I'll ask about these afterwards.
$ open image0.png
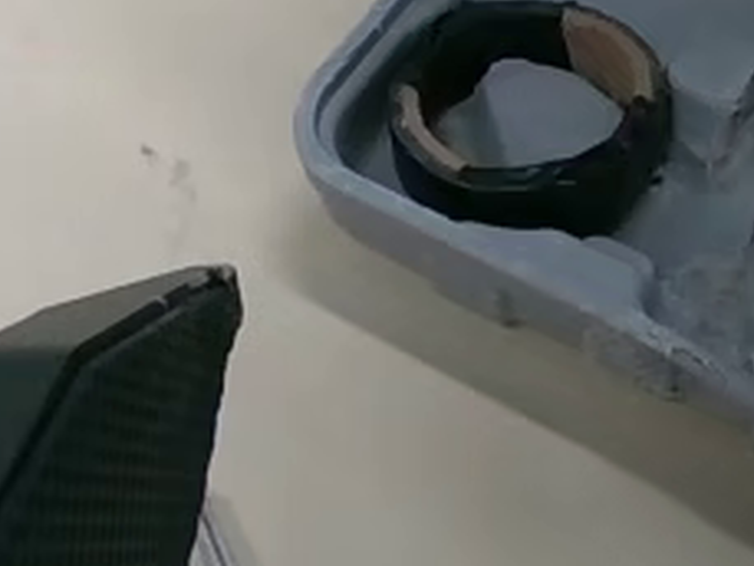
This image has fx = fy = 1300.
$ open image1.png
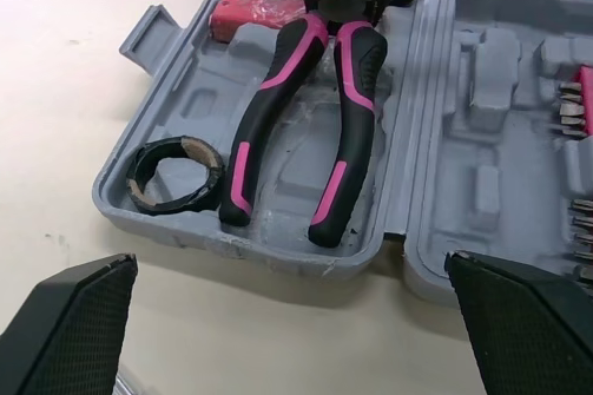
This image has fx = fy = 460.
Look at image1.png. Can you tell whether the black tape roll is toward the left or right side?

left

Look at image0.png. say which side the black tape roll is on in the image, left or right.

right

